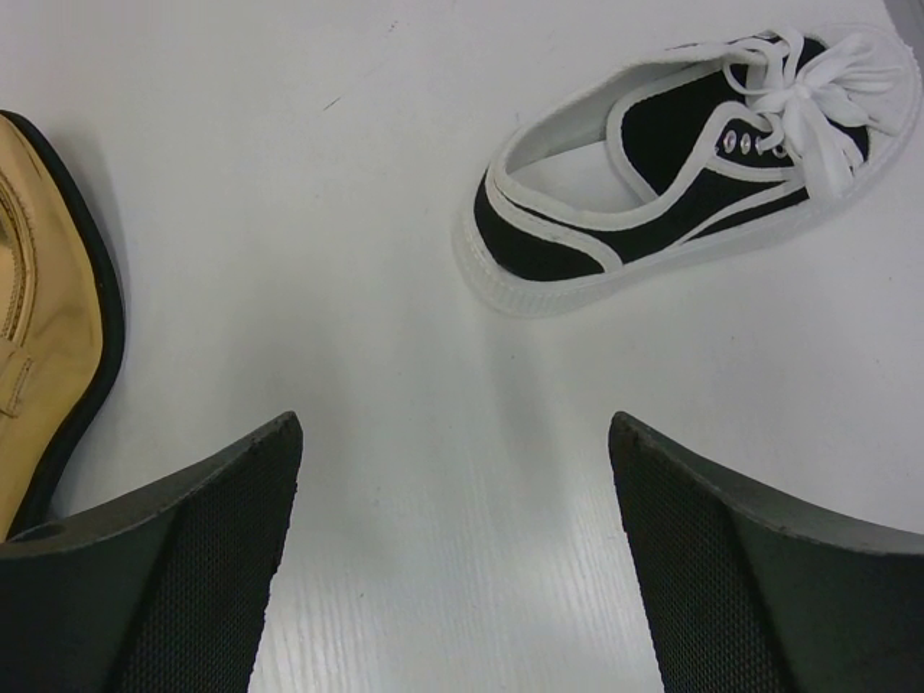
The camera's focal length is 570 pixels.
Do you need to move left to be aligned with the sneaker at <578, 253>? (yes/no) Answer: no
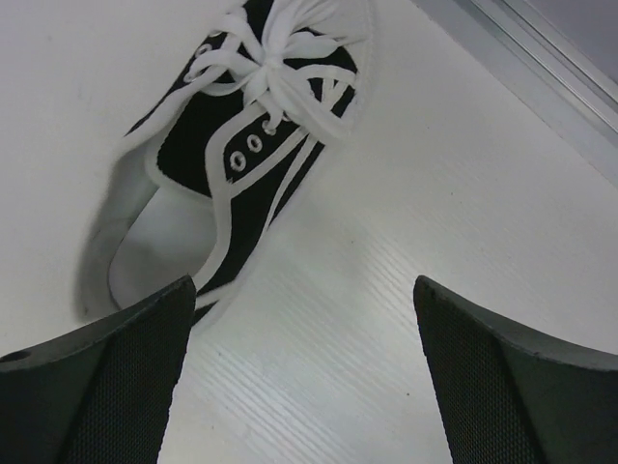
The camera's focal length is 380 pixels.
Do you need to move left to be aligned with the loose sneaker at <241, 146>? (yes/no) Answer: yes
